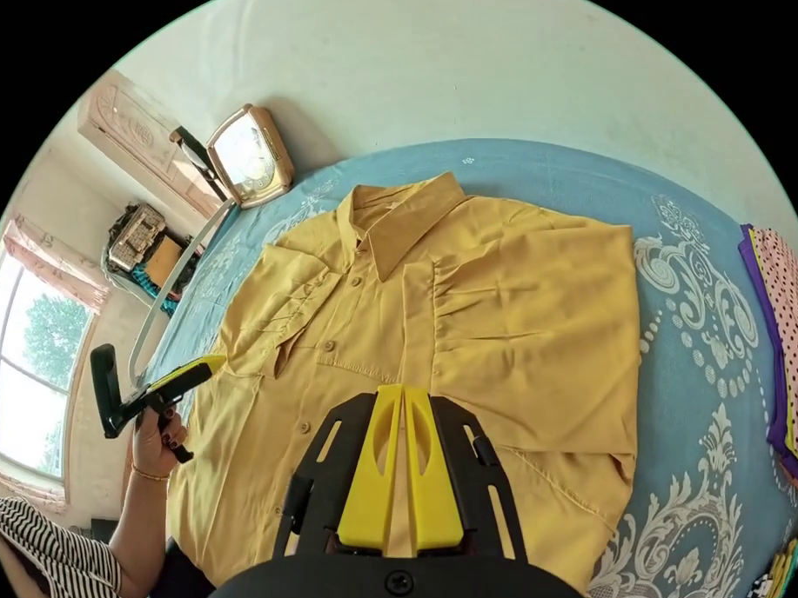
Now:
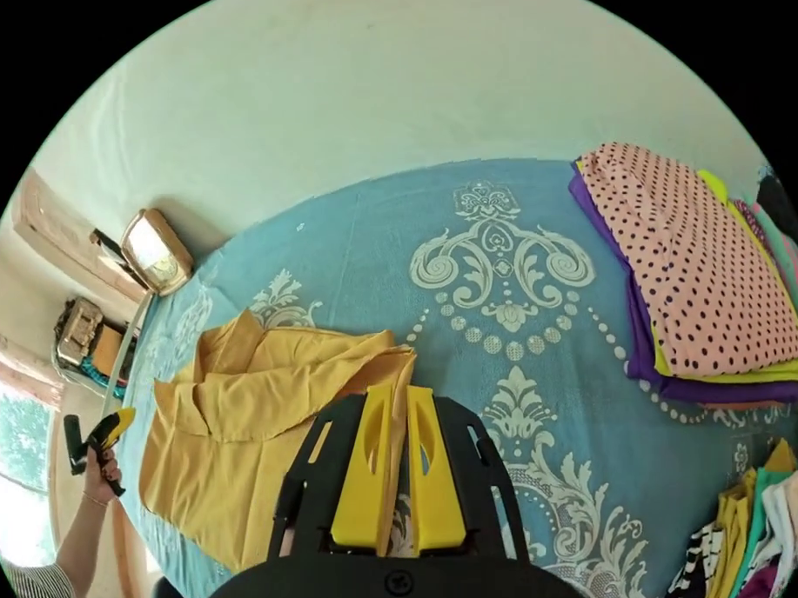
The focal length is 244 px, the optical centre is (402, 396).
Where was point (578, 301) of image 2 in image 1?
[751, 359]
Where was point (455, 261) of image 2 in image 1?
[674, 272]
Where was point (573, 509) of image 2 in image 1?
[725, 544]
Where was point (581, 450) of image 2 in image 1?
[740, 494]
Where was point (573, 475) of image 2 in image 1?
[733, 514]
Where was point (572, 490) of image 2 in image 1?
[729, 527]
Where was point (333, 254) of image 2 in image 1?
[532, 202]
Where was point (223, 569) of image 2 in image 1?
hidden
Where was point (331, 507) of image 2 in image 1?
on the gripper
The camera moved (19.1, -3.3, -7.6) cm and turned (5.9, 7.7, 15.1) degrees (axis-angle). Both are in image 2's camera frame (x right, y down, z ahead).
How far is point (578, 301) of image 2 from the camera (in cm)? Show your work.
Match in image 1: (751, 359)
Lens distortion: too large to triangulate
Depth by eye ≈ 22.8 cm
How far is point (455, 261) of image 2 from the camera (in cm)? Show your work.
Match in image 1: (674, 272)
Lens distortion: too large to triangulate
Depth by eye ≈ 29.1 cm
